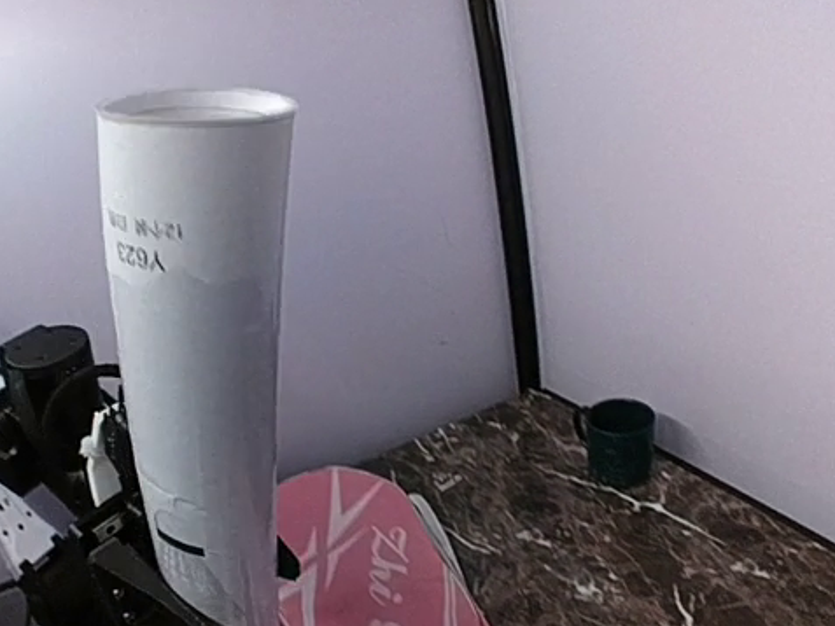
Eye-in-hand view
**Is the green mug at 627,457 too wide for gripper fingers that max out at 40 millimeters? (yes/no)**
Yes

**camera-relative depth of the green mug at 627,457 versus the white tube at 195,163: closer or farther?**
Farther

**In this wrist photo, which way must the green mug at 627,457 be shifted sideways to sit at the horizontal centre?**
Left

**Which way does the white tube at 195,163 need to move, left or right, to be horizontally centred in the photo?**
Right

